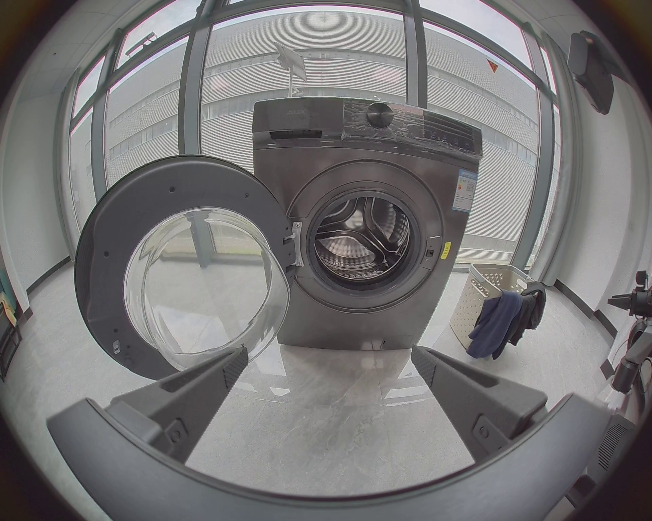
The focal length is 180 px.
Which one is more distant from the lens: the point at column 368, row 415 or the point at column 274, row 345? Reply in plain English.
It would be the point at column 274, row 345.
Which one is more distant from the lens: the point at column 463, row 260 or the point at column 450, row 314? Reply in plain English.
It would be the point at column 463, row 260.
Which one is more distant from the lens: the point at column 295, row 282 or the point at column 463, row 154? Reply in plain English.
It would be the point at column 295, row 282.
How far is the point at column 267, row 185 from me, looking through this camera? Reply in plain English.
Maybe 0.404 metres.
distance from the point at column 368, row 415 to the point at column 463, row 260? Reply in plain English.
It comes to 1.515 metres.
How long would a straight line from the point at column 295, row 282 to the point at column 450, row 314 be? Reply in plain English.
Somewhere around 0.908 metres.
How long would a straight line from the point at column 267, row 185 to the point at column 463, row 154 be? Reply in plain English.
0.495 metres
